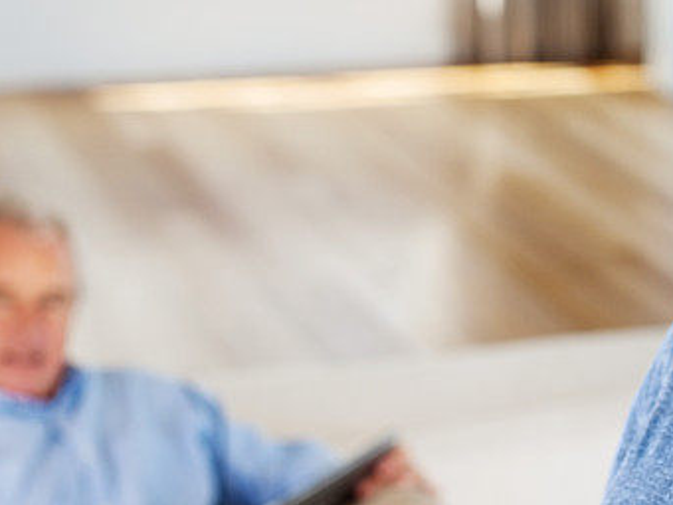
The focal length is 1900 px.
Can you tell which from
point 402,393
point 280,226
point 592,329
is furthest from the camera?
point 280,226

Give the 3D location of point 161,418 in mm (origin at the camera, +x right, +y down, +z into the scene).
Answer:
(-232, 221, 2572)

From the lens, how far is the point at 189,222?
5388 millimetres

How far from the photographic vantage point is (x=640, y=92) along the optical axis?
6919 mm

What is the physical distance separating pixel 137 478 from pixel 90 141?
3.85m

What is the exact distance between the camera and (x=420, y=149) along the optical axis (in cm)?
617

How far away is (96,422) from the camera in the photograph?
8.31 ft

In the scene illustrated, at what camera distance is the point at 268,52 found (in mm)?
7194

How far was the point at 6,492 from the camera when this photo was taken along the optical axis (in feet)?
7.97

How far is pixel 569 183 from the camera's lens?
18.9ft

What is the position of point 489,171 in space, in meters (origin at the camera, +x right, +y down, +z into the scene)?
(0.48, -0.25, 5.91)

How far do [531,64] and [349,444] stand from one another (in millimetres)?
4791

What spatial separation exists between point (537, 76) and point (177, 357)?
3.12m

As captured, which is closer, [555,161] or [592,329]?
[592,329]

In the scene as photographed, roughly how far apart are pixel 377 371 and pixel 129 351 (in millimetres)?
1572

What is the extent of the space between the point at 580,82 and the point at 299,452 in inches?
184

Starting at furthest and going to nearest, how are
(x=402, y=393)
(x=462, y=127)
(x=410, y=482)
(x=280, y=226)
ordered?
(x=462, y=127), (x=280, y=226), (x=402, y=393), (x=410, y=482)

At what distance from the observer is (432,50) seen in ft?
24.1

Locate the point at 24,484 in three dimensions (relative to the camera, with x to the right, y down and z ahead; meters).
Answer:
(-0.39, 0.29, 2.45)

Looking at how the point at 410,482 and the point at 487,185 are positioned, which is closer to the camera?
the point at 410,482

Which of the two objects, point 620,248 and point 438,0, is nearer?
point 620,248

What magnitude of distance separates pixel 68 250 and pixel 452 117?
13.4 ft

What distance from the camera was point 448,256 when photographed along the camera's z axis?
16.7ft
